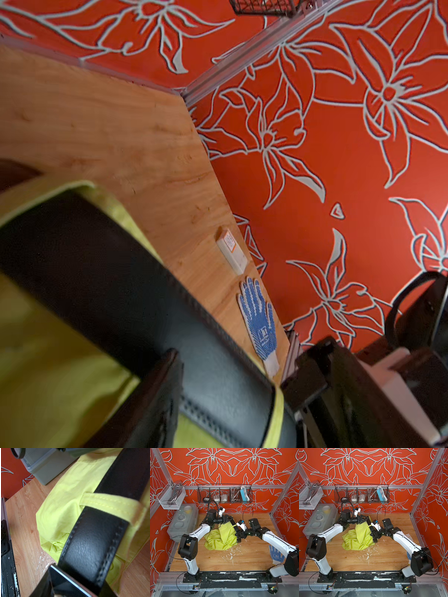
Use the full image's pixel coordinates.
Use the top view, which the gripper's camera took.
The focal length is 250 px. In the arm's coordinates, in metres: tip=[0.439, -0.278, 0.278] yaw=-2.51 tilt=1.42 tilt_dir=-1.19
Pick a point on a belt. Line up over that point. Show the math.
Belt: pixel (109, 270)
Where the gripper would land: (199, 372)
Error right in the image ≈ -0.049 m
Error up in the image ≈ 0.021 m
Image right, in the arm's axes = (cos(yaw), sin(yaw)) = (cos(-2.51), sin(-2.51)) = (-0.807, -0.590)
Image up, in the arm's axes = (-sin(yaw), cos(yaw)) = (0.590, -0.807)
Move = error right × image right + error up × image up = -0.049 × (-0.807, -0.590) + 0.021 × (0.590, -0.807) = (0.052, 0.012) m
Goal = tip + move = (0.439, -0.278) + (0.052, 0.012) = (0.491, -0.266) m
Distance to move = √(0.052² + 0.012²) = 0.053 m
Lined up to begin with (within 0.02 m)? 0.053 ≥ 0.02, so no
